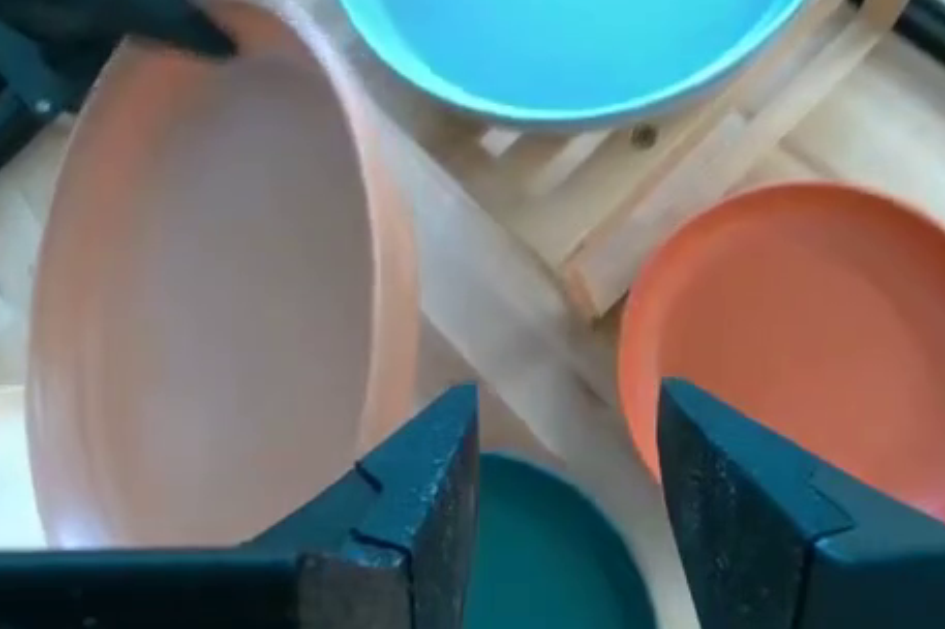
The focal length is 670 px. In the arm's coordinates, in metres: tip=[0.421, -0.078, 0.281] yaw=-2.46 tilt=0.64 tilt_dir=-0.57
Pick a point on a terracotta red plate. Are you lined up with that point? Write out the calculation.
Terracotta red plate: at (815, 305)
Going straight down, the gripper lands at: (643, 444)
Offset right in the image ≈ 0.097 m
Offset up in the image ≈ 0.073 m
Image right, in the arm's axes = (cos(yaw), sin(yaw)) = (cos(-2.46), sin(-2.46)) = (-0.777, -0.630)
Image up, in the arm's axes = (-sin(yaw), cos(yaw)) = (0.630, -0.777)
Move = offset right · image right + offset up · image up = 0.097 · (-0.777, -0.630) + 0.073 · (0.630, -0.777) = (-0.029, -0.118) m
Target = tip + move = (0.421, -0.078) + (-0.029, -0.118) = (0.392, -0.196) m
Length of the move = √((-0.029)² + (-0.118)²) = 0.122 m
Lined up (within 0.02 m)? 0.122 ≥ 0.02, so no
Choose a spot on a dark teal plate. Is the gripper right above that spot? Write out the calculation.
Dark teal plate: at (559, 607)
Going straight down, the gripper lands at: (643, 444)
Offset right in the image ≈ -0.047 m
Offset up in the image ≈ -0.087 m
Image right, in the arm's axes = (cos(yaw), sin(yaw)) = (cos(-2.46), sin(-2.46)) = (-0.777, -0.630)
Image up, in the arm's axes = (-sin(yaw), cos(yaw)) = (0.630, -0.777)
Move = offset right · image right + offset up · image up = -0.047 · (-0.777, -0.630) + (-0.087) · (0.630, -0.777) = (-0.018, 0.097) m
Target = tip + move = (0.421, -0.078) + (-0.018, 0.097) = (0.403, 0.019) m
Length of the move = √((-0.018)² + 0.097²) = 0.099 m
Lined up (within 0.02 m)? 0.099 ≥ 0.02, so no
